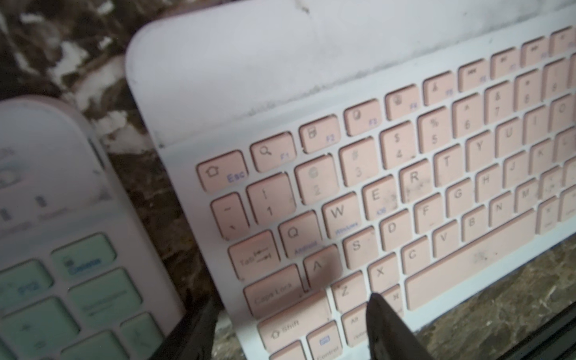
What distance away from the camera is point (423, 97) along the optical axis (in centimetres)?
10.2

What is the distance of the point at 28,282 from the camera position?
0.249 feet

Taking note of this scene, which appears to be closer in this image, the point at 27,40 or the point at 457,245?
the point at 27,40

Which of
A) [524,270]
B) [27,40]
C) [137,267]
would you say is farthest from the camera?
[524,270]

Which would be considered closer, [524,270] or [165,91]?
[165,91]

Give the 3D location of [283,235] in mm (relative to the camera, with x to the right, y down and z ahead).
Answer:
(-2, 19, 100)

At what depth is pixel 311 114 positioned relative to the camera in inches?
3.48

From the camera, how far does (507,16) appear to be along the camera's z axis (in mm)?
101

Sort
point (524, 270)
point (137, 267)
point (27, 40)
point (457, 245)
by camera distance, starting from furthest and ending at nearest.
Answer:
point (524, 270) → point (457, 245) → point (137, 267) → point (27, 40)

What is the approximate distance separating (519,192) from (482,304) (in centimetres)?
6.6

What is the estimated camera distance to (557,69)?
0.387 ft

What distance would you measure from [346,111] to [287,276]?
63 mm

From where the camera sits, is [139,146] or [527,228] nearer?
[139,146]

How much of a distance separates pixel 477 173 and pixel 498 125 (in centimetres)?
2.2

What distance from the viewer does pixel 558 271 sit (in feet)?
0.580

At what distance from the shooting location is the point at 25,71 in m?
0.062

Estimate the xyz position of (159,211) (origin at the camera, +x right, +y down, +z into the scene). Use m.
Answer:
(-0.040, 0.009, 0.084)

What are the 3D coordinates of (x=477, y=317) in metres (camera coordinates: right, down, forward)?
(0.111, 0.075, 0.162)

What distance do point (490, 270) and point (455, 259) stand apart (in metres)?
0.030

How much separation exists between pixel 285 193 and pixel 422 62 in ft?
0.223

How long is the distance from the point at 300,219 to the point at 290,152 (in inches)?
0.97

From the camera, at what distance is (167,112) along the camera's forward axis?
74mm

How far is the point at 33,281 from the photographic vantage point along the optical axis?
3.01 inches
